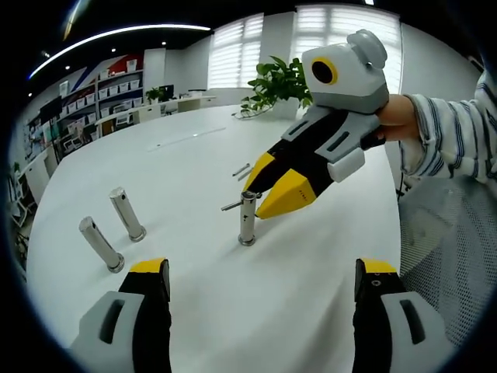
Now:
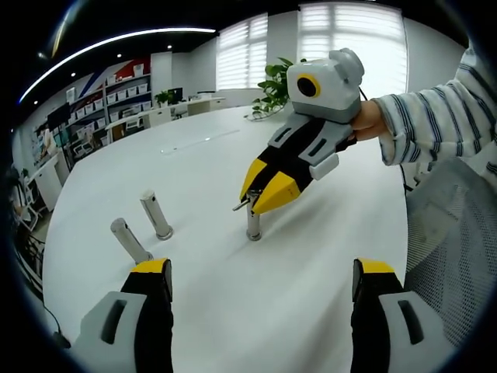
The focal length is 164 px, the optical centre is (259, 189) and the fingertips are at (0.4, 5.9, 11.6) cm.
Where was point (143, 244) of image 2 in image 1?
[114, 245]
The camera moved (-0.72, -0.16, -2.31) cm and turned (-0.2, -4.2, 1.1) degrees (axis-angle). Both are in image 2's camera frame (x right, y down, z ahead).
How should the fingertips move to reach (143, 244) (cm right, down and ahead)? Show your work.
Same point in image 1: (114, 245)
Lens distortion: too large to triangulate
Depth: about 16.9 cm
Right of the camera: about -15.3 cm
Down from the camera: about 7.3 cm
From the fingertips = (right, down, depth) - fingertips = (-15.3, 7.3, 16.9) - (0.4, 5.9, 11.6) = (-15.7, 1.4, 5.3) cm
Between the fingers? no
